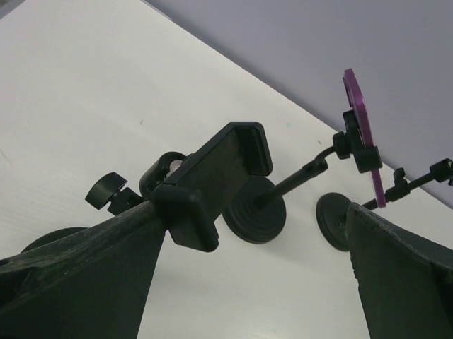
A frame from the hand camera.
<question>Compared with the black base plate near <333, 203>, is the purple phone closer to the camera or farther from it?</question>
<answer>closer</answer>
<question>which way from the jaws is the purple phone in the image, right or left?</question>
<answer>right</answer>
<question>In the camera image, which side of the gripper is the black base plate near <333, 203> on: left or right?</question>
<answer>right</answer>
<question>To drag the black base plate near <333, 203> across to the purple phone, does it go up or down in the image?</question>
<answer>up</answer>
